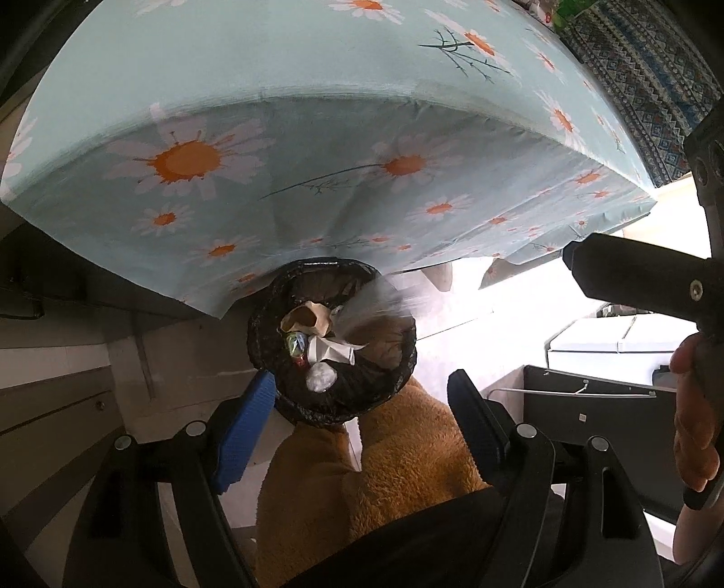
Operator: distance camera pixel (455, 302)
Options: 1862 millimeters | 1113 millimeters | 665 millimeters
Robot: 1113 millimeters
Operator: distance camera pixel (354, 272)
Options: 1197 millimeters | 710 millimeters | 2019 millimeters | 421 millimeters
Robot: 421 millimeters
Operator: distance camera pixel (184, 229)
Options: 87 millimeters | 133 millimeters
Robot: 133 millimeters
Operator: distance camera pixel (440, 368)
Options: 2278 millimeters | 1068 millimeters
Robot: 1068 millimeters
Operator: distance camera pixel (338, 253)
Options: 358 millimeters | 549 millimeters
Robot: 358 millimeters
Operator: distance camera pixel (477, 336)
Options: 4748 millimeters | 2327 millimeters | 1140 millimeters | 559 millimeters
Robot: 1140 millimeters
